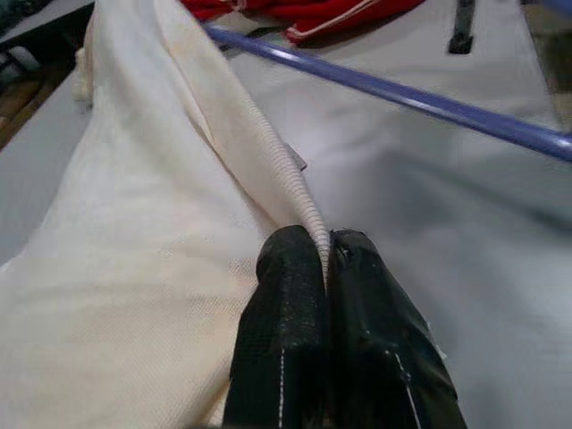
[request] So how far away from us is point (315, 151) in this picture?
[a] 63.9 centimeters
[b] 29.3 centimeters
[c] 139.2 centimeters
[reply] [b] 29.3 centimeters
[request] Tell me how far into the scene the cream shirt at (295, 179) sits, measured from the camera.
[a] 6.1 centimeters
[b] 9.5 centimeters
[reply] [b] 9.5 centimeters
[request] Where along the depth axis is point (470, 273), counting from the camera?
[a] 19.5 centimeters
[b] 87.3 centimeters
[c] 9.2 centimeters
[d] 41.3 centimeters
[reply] [a] 19.5 centimeters
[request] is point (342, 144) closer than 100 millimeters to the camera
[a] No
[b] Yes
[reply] [a] No
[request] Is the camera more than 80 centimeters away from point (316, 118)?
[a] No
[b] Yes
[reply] [a] No
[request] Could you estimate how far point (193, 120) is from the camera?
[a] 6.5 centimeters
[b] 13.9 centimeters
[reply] [b] 13.9 centimeters
